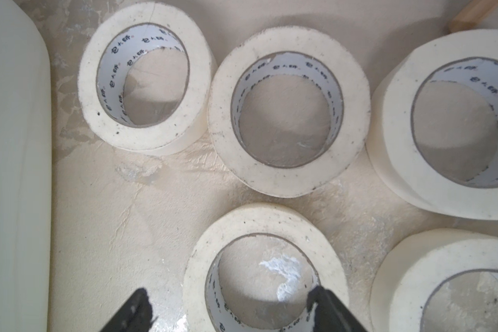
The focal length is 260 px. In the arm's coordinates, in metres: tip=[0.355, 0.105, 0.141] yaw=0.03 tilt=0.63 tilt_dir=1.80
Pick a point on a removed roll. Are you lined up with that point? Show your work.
Removed roll: at (145, 27)
Spot straight below the gripper: (255, 247)
Error right in the picture ~ -0.087 m
Error up in the picture ~ 0.168 m
Picture right, in the arm's axes = (cos(yaw), sin(yaw)) = (cos(0.03), sin(0.03)) = (1.000, 0.030)
Picture up, in the arm's axes = (-sin(yaw), cos(yaw)) = (-0.030, 1.000)
Move = error right * picture right + error up * picture up = -0.087 * (1.000, 0.030) + 0.168 * (-0.030, 1.000) = (-0.092, 0.165) m
Goal = tip + move = (0.355, 0.105) + (-0.092, 0.165) = (0.263, 0.270) m
Length of the move = sqrt((-0.092)**2 + 0.165**2) = 0.189 m
Lined up (within 0.02 m)? 0.189 >= 0.02, so no
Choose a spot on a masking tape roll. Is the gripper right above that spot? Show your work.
Masking tape roll: at (490, 61)
Spot straight below the gripper: (255, 247)
Error right in the picture ~ 0.159 m
Error up in the picture ~ 0.122 m
Picture right, in the arm's axes = (cos(yaw), sin(yaw)) = (cos(0.03), sin(0.03)) = (1.000, 0.030)
Picture up, in the arm's axes = (-sin(yaw), cos(yaw)) = (-0.030, 1.000)
Move = error right * picture right + error up * picture up = 0.159 * (1.000, 0.030) + 0.122 * (-0.030, 1.000) = (0.155, 0.127) m
Goal = tip + move = (0.355, 0.105) + (0.155, 0.127) = (0.510, 0.232) m
Length of the move = sqrt(0.155**2 + 0.127**2) = 0.200 m
Lined up (within 0.02 m)? 0.200 >= 0.02, so no
